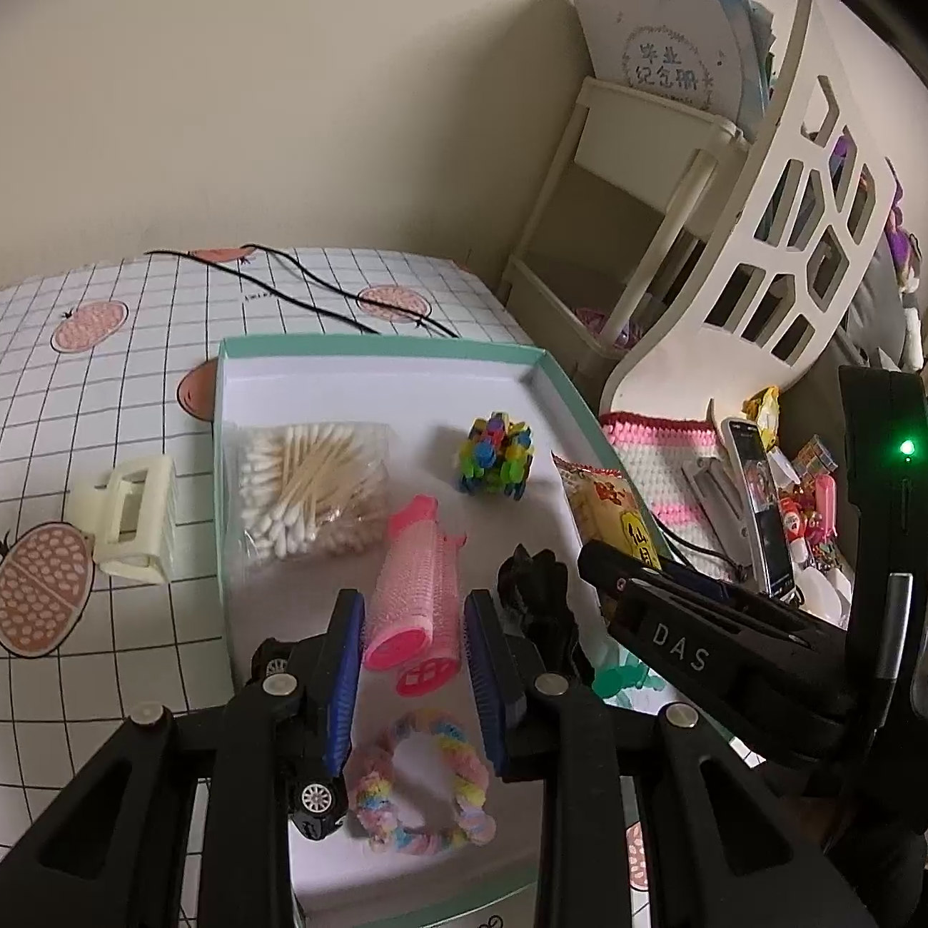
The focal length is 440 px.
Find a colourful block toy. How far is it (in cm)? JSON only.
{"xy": [498, 456], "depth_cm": 22.7}
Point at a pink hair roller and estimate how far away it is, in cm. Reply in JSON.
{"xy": [416, 593], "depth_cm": 11.6}
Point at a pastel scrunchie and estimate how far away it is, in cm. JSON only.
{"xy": [420, 786], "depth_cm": 14.7}
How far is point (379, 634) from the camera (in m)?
0.103
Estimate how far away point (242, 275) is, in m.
0.333
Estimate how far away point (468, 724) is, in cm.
16.7
